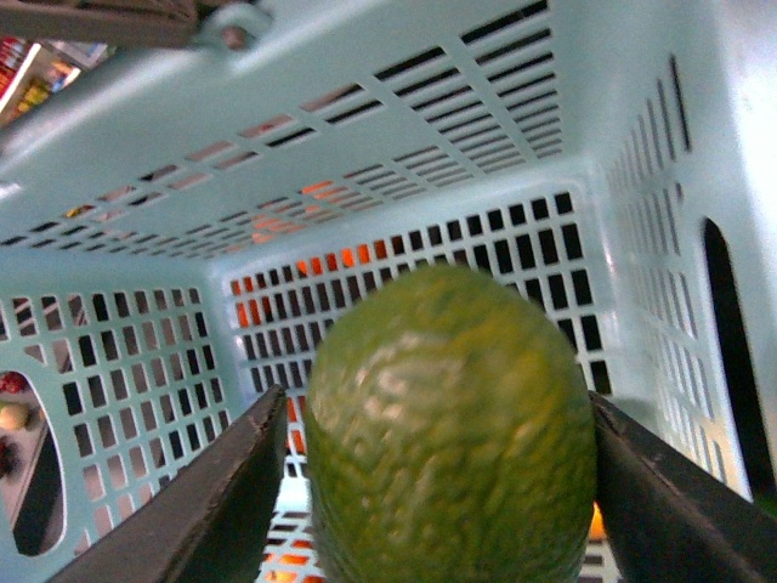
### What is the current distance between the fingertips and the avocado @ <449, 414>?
3 centimetres

